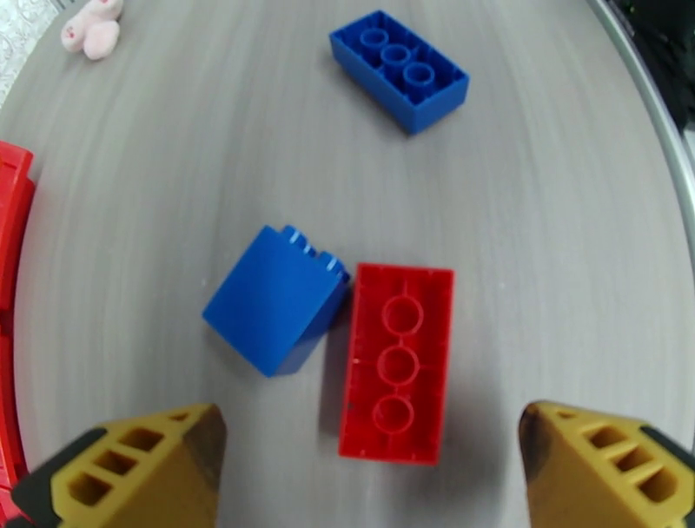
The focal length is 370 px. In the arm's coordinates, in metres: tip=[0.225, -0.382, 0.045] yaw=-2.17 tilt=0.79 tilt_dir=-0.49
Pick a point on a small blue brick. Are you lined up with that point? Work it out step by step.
Small blue brick: pixel (276, 300)
Where the gripper would land if lowered straight down: (376, 421)
Gap right in the picture ≈ -0.030 m
Gap up in the picture ≈ 0.038 m
Picture right, in the arm's axes = (cos(yaw), sin(yaw)) = (cos(-2.17), sin(-2.17)) = (-0.564, -0.826)
Picture up, in the arm's axes = (-sin(yaw), cos(yaw)) = (0.826, -0.564)
Move = gap right × picture right + gap up × picture up = -0.030 × (-0.564, -0.826) + 0.038 × (0.826, -0.564) = (0.048, 0.003) m
Target = tip + move = (0.225, -0.382) + (0.048, 0.003) = (0.273, -0.379) m
Length of the move = √(0.048² + 0.003²) = 0.048 m
Lined up (within 0.02 m)? 0.048 ≥ 0.02, so no
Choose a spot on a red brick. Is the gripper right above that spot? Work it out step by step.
Red brick: pixel (398, 362)
Where the gripper would land if lowered straight down: (376, 421)
Gap right in the picture ≈ 0.007 m
Gap up in the picture ≈ 0.019 m
Picture right, in the arm's axes = (cos(yaw), sin(yaw)) = (cos(-2.17), sin(-2.17)) = (-0.564, -0.826)
Picture up, in the arm's axes = (-sin(yaw), cos(yaw)) = (0.826, -0.564)
Move = gap right × picture right + gap up × picture up = 0.007 × (-0.564, -0.826) + 0.019 × (0.826, -0.564) = (0.012, -0.016) m
Target = tip + move = (0.225, -0.382) + (0.012, -0.016) = (0.237, -0.398) m
Length of the move = √(0.012² + (-0.016)²) = 0.02000 m
Lined up (within 0.02 m)? 0.02000 ≥ 0.02, so no
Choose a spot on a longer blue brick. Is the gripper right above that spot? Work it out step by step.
Longer blue brick: pixel (400, 69)
Where the gripper would land if lowered straight down: (376, 421)
Gap right in the picture ≈ 0.013 m
Gap up in the picture ≈ 0.136 m
Picture right, in the arm's axes = (cos(yaw), sin(yaw)) = (cos(-2.17), sin(-2.17)) = (-0.564, -0.826)
Picture up, in the arm's axes = (-sin(yaw), cos(yaw)) = (0.826, -0.564)
Move = gap right × picture right + gap up × picture up = 0.013 × (-0.564, -0.826) + 0.136 × (0.826, -0.564) = (0.105, -0.087) m
Target = tip + move = (0.225, -0.382) + (0.105, -0.087) = (0.330, -0.469) m
Length of the move = √(0.105² + (-0.087)²) = 0.136 m
Lined up (within 0.02 m)? 0.136 ≥ 0.02, so no
